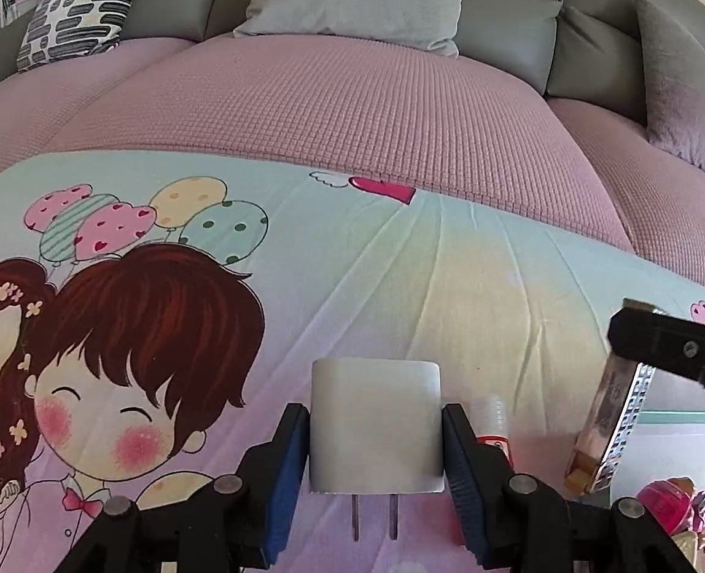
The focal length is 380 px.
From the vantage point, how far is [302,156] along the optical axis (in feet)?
1.06

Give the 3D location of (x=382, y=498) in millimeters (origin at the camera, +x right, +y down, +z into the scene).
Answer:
(13, 93, 147)

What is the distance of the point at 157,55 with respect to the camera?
600 millimetres

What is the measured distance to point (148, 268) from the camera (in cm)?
20.6

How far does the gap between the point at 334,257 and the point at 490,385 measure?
0.12m

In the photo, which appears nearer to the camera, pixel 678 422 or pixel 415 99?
pixel 678 422

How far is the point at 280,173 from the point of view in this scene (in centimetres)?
28.6

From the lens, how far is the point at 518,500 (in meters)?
0.07

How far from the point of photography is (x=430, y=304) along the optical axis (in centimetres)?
21.5

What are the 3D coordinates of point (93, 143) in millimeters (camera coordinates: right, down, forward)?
(-292, -167, 330)

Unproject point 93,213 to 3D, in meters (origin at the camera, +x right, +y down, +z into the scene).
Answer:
(-0.196, -0.059, 0.233)

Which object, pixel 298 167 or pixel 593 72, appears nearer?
pixel 298 167

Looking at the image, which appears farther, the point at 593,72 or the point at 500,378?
the point at 593,72

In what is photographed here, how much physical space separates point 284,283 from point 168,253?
0.08 metres

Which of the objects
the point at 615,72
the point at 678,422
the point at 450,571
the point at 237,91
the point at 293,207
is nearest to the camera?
the point at 450,571

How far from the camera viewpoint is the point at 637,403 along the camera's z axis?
10.9cm

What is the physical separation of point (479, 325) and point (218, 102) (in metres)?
0.37

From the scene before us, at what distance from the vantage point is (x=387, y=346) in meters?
0.20

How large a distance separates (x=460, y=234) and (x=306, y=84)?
0.29 metres

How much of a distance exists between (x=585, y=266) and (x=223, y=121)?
1.201 ft

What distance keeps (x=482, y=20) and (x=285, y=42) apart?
16.12 inches

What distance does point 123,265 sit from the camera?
0.20m

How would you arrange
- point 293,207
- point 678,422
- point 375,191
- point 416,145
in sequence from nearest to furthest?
point 678,422, point 293,207, point 375,191, point 416,145
